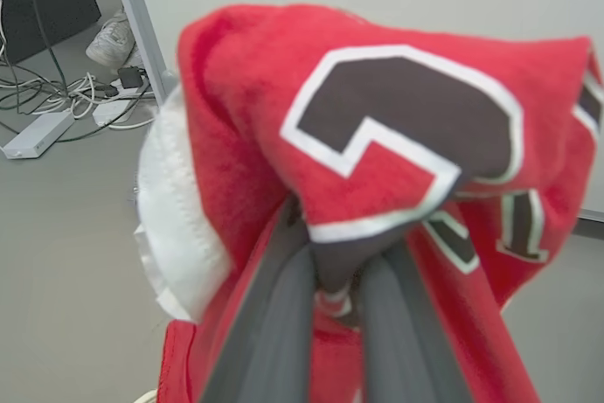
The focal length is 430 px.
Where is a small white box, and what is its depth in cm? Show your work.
Pixel: (51, 125)
Opposite edges: (13, 158), (66, 111)
Size in the image = √((66 - 13)² + (158 - 111)²) = 71 px
Actual size ≈ 19.1 cm
Distance from the camera = focal length · actual size / size in the image = 430 · 19.1 / 71 = 115.7 cm
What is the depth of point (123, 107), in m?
1.212
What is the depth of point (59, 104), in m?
1.277
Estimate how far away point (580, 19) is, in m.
0.523
